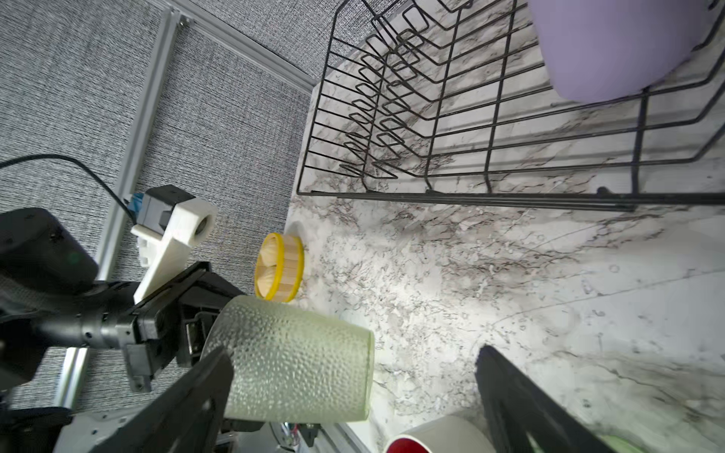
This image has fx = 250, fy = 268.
**Question:** Is the spot at (493,367) nearer the camera than the spot at (412,384), or is it the reverse?
**Answer:** That would be the spot at (493,367).

**Question:** Camera distance of the spot at (641,136)? No need to be exact.
**Answer:** 20 centimetres, roughly.

**Question:** In this picture, how far from the camera is the spot at (184,271)? No need to be exact.
**Answer:** Its depth is about 24 centimetres.

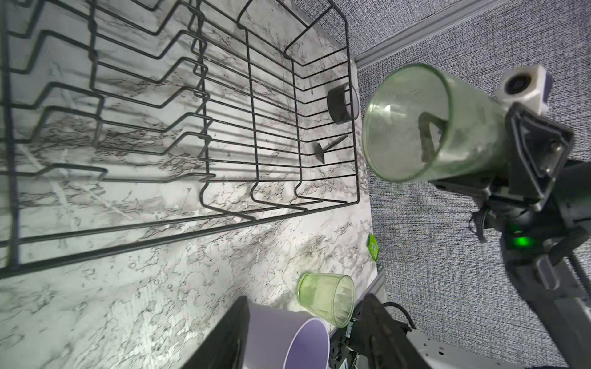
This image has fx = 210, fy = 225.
**Question:** Is the spot at (539,138) nearer the camera than the spot at (226,135), or is it the reverse?
**Answer:** That would be the spot at (539,138).

**Question:** Camera distance of the spot at (176,267)? No need to be exact.
**Answer:** 25 centimetres, roughly.

**Question:** In this picture, how far from the camera is the spot at (386,66)? No need to be exact.
**Answer:** Its depth is about 70 centimetres.

